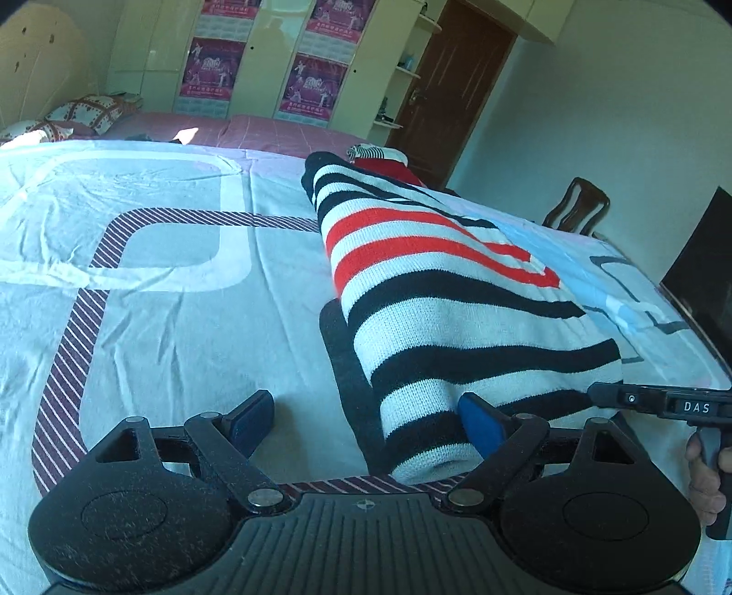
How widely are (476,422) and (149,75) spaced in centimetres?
281.3

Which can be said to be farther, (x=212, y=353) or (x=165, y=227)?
(x=165, y=227)

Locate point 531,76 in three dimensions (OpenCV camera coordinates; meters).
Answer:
(1.595, -2.338, 2.430)

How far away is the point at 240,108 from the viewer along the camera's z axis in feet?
6.792

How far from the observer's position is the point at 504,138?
2868 millimetres

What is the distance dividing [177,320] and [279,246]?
0.117 metres

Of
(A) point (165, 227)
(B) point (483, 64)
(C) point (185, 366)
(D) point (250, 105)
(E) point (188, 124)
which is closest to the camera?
(C) point (185, 366)

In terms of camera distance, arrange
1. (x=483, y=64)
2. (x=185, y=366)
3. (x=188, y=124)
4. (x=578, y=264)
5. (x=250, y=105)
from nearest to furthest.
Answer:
1. (x=185, y=366)
2. (x=578, y=264)
3. (x=188, y=124)
4. (x=250, y=105)
5. (x=483, y=64)

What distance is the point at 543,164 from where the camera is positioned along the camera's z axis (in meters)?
2.487

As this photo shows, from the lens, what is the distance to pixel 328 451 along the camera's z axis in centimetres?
15.7

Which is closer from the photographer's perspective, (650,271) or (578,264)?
(578,264)

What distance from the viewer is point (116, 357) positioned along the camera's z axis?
147 millimetres

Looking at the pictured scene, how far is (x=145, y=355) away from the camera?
0.157 meters

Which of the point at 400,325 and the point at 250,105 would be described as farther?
the point at 250,105

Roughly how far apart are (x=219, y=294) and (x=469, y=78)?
11.914 feet

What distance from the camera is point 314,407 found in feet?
0.574

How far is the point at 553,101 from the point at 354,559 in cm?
340.7

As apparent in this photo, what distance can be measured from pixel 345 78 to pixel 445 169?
66.59 inches

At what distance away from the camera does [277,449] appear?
0.488ft

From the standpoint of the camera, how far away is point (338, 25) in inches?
70.38

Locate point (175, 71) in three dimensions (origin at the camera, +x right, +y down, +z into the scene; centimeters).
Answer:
(-135.9, -175.4, 167.7)

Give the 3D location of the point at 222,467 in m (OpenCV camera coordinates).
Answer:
(-0.034, 0.035, 0.071)

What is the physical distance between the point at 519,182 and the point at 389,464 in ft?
10.552
